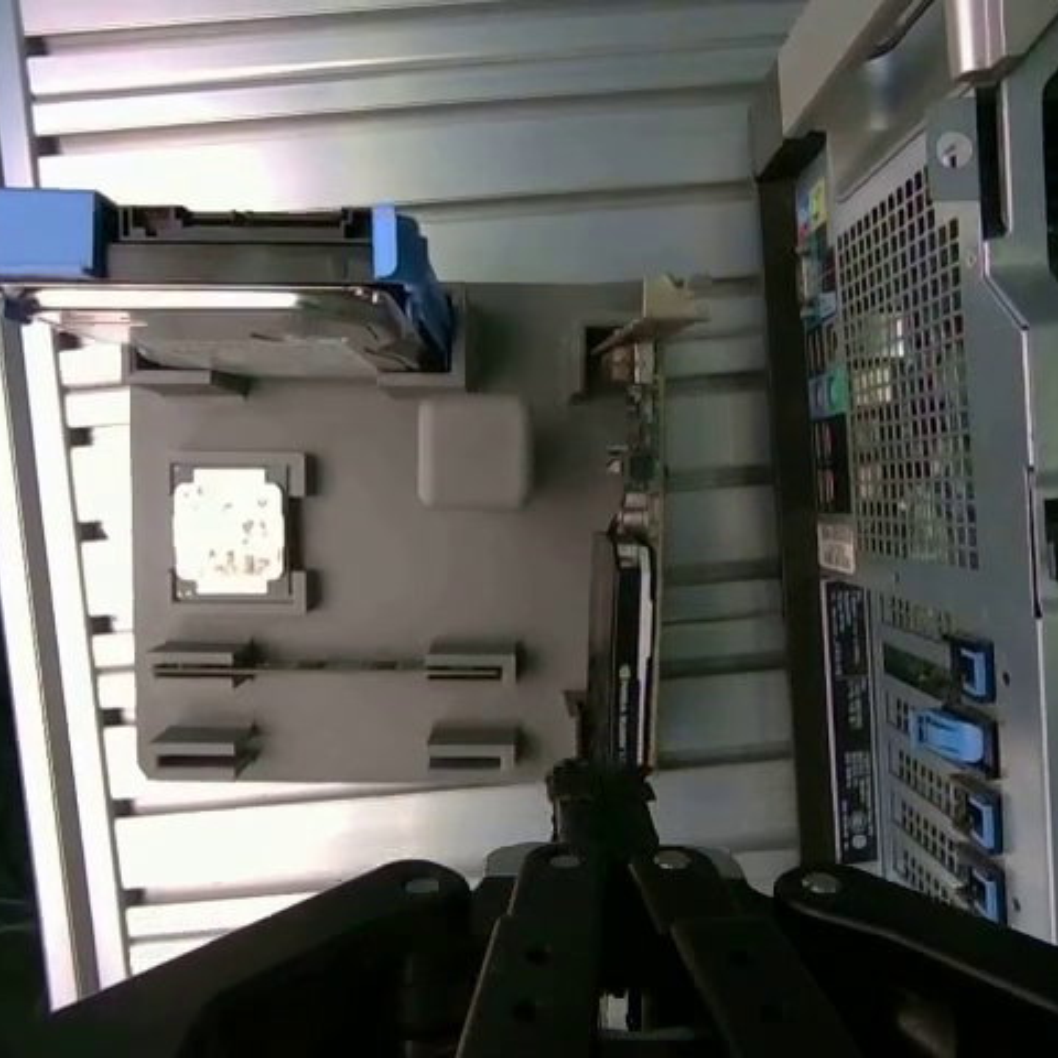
the square silver processor chip depth estimate ... 0.343 meters
the square silver processor chip grip opening ... 0.045 meters
